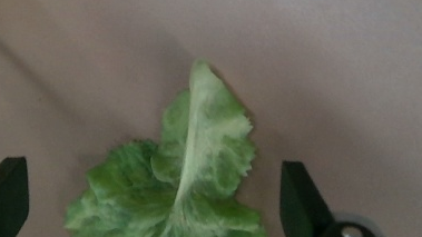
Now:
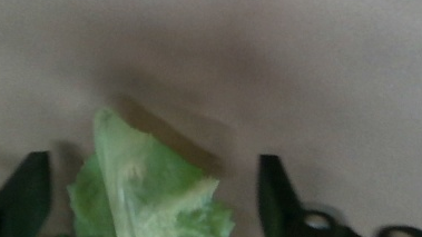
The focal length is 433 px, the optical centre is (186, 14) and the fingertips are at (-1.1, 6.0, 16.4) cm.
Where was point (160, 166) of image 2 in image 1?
[222, 100]
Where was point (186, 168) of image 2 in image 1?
[235, 106]
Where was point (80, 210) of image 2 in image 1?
[167, 124]
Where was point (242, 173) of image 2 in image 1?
[265, 130]
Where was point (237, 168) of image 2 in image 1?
[264, 127]
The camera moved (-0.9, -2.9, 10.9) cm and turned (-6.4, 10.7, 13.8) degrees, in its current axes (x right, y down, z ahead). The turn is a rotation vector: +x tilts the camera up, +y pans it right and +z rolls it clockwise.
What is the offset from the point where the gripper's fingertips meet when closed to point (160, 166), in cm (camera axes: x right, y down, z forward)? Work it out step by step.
In image 1: (222, 100)
Lens distortion: small
Corrected for the turn = (222, 100) rotated by (6.4, -10.7, -13.8) degrees = (155, 50)
Shift in y = 50 − 166 = -116 px
Pixels from centre = 50 − 14 = 36 px
Depth = (focal length × move down − pixels from centre × move ahead) / shift = (433 × (-2.9) − 36 × 10.9) / (-116) = (-1255.7 − 392.4) / (-116) = -1648.1 / (-116) = 14.2 cm
Right of the camera = (x − centre x) × depth / focal length = (160 − 186) × 14.2 / 433 = -0.9 cm
Down from the camera = (y − centre y) × depth / focal length = (166 − 14) × 14.2 / 433 = 5.0 cm
Offset = (right, down, depth) − fingertips = (-0.9, 5.0, 14.2) − (-1.1, 6.0, 16.4) = (0.2, -1.0, -2.2) cm
Between the fingers? maybe
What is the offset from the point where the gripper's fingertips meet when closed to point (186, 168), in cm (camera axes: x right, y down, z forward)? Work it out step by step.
In image 1: (235, 106)
Lens distortion: small
Corrected for the turn = (235, 106) rotated by (6.4, -10.7, -13.8) degrees = (169, 52)
Shift in y = 52 − 168 = -116 px
Pixels from centre = 52 − 14 = 38 px
Depth = (focal length × move down − pixels from centre × move ahead) / shift = (433 × (-2.9) − 38 × 10.9) / (-116) = (-1255.7 − 414.2) / (-116) = -1669.9 / (-116) = 14.4 cm
Right of the camera = (x − centre x) × depth / focal length = (186 − 186) × 14.4 / 433 = 0.0 cm
Down from the camera = (y − centre y) × depth / focal length = (168 − 14) × 14.4 / 433 = 5.1 cm
Offset = (right, down, depth) − fingertips = (0.0, 5.1, 14.4) − (-1.1, 6.0, 16.4) = (1.1, -0.9, -2.0) cm
Between the fingers? maybe
